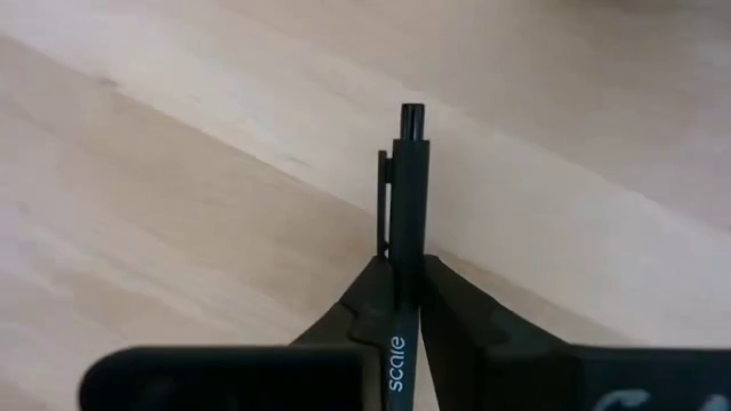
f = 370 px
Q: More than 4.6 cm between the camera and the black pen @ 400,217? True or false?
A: true
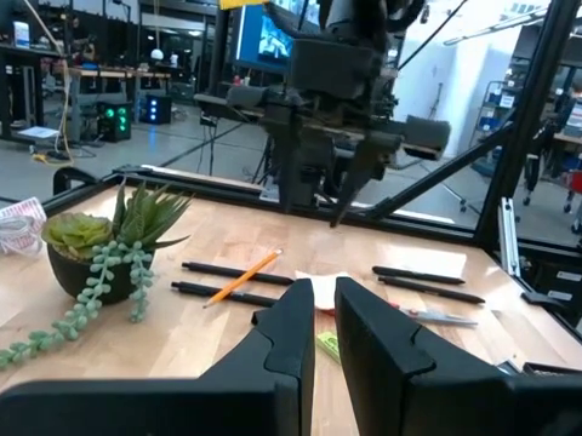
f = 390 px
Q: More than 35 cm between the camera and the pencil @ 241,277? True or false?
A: true
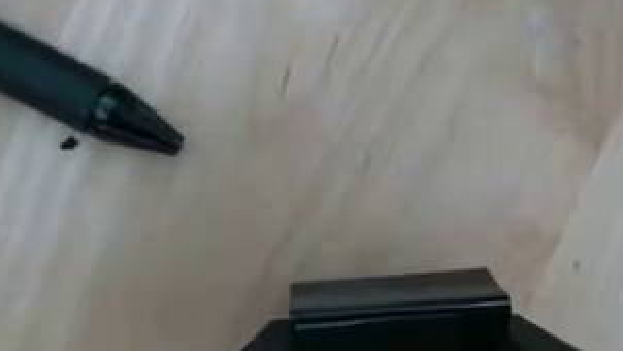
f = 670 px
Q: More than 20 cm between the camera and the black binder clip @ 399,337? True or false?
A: false
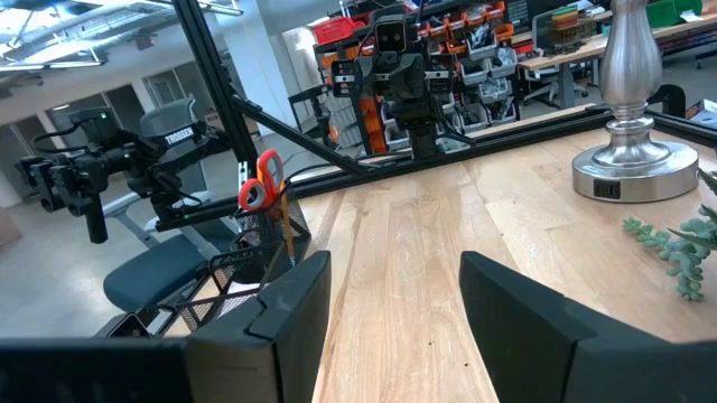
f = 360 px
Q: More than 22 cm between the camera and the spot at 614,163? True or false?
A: true
